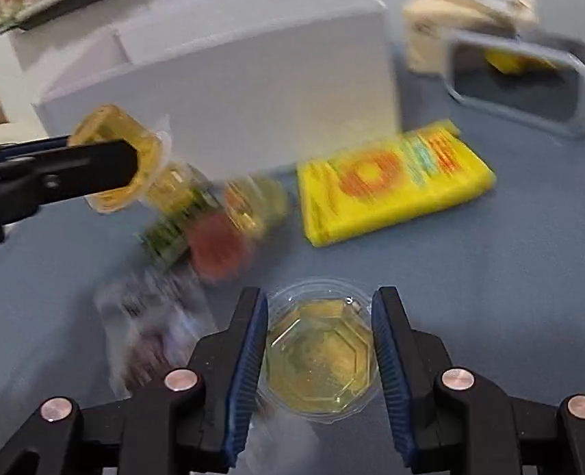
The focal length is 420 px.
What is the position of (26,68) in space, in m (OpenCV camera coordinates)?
(-0.684, -0.404, 0.847)

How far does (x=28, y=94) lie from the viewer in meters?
0.917

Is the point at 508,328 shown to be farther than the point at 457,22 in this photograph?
No

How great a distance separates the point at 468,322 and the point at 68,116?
0.316 metres

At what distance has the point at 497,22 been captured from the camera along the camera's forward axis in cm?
31.1

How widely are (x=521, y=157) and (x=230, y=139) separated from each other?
22.4 centimetres

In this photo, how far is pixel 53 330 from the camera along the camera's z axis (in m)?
0.269

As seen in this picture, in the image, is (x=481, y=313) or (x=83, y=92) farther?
(x=83, y=92)

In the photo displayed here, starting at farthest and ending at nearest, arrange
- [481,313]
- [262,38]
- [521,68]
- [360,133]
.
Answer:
[521,68] → [360,133] → [262,38] → [481,313]

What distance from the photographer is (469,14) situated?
325mm

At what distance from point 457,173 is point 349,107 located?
0.095m

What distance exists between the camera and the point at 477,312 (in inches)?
8.16

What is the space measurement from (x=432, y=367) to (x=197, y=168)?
28.4 centimetres

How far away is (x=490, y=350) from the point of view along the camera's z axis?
0.625ft

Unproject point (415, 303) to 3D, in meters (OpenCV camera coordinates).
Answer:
(0.067, 0.037, 0.222)

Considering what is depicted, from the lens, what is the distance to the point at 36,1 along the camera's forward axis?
2.011 ft

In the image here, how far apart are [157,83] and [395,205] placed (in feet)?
0.614

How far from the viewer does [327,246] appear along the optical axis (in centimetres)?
26.8

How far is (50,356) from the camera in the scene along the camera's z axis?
253mm

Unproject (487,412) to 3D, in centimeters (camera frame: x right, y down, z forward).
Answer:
(3.3, 3.1, 6.3)

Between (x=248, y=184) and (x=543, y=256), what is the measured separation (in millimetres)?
195

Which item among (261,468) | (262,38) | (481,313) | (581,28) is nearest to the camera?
(261,468)

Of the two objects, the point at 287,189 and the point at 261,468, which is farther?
the point at 287,189
